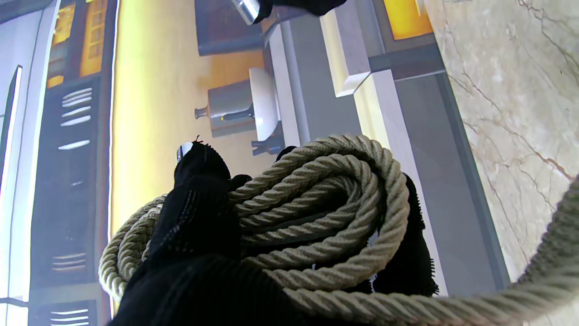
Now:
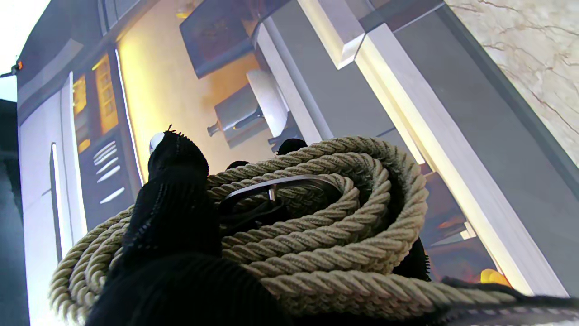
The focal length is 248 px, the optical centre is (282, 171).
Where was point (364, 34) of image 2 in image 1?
[369, 73]
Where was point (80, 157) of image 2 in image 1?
[47, 93]
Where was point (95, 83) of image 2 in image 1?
[85, 17]
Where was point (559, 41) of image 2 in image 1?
[520, 149]
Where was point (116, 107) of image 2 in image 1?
[103, 53]
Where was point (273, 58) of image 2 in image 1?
[279, 63]
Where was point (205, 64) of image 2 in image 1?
[210, 43]
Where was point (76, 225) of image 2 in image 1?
[25, 164]
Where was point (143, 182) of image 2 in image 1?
[112, 141]
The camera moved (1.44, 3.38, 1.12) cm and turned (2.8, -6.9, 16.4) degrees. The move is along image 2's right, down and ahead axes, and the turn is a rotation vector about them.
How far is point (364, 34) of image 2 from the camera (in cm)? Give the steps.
In image 1: (369, 73)
Lens distortion: small
Without the rotation = (369, 73) rotated by (-2.8, 6.9, -16.4) degrees = (371, 58)
Disparity in y = 58 − 34 = 24 px
Pixels from centre = 58 − 171 = -113 px
Depth = (focal length × move down − pixels from centre × move ahead) / disparity = (248 × 3.38 − (-113) × 1.12) / 24 = (838.24 − (-126.56)) / 24 = 964.8 / 24 = 40.2 cm
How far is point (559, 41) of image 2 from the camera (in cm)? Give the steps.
In image 1: (520, 149)
Lens distortion: too large to triangulate
Depth ≈ 22.8 cm
